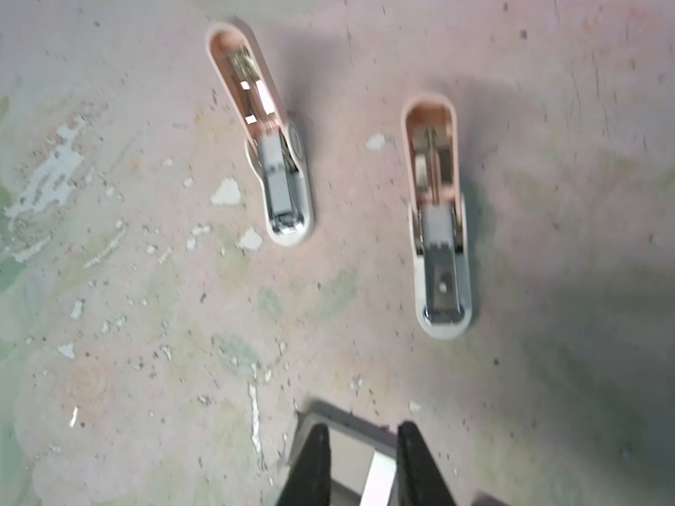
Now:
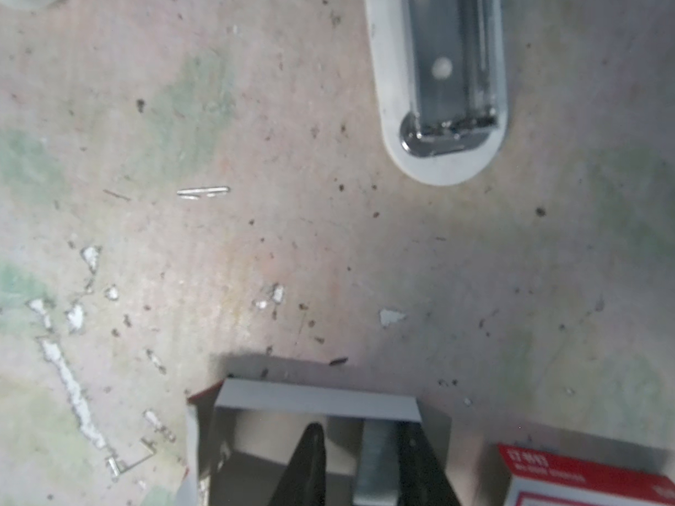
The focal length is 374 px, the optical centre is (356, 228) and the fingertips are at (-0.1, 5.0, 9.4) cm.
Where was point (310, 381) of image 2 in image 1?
[369, 436]
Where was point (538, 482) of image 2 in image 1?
out of view
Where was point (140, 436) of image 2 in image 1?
[277, 448]
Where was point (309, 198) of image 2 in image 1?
[382, 336]
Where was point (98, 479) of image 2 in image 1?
[250, 472]
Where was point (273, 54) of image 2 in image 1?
[375, 273]
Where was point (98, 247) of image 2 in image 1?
[286, 343]
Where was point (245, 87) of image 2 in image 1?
[361, 284]
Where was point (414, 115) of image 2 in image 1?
[428, 305]
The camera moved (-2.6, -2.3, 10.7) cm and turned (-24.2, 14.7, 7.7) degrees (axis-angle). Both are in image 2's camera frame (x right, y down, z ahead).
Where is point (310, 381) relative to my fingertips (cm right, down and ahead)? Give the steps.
In image 1: (369, 436)
Lens distortion: small, but non-square pixels can throw off triangulation
Depth ≈ 10.0 cm
Right of the camera ≈ -1.2 cm
Down from the camera ≈ 3.8 cm
From the fingertips = (right, down, depth) − fingertips = (-1.2, 3.8, 10.0) − (-0.1, 5.0, 9.4) = (-1.1, -1.2, 0.6) cm
Between the fingers? maybe
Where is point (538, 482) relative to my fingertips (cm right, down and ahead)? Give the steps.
In image 1: out of view, so can't triangulate
Depth ≈ 9.2 cm
Right of the camera ≈ 4.4 cm
Down from the camera ≈ 5.8 cm
From the fingertips = (right, down, depth) − fingertips = (4.4, 5.8, 9.2) − (-0.1, 5.0, 9.4) = (4.5, 0.8, -0.2) cm
Between the fingers? maybe
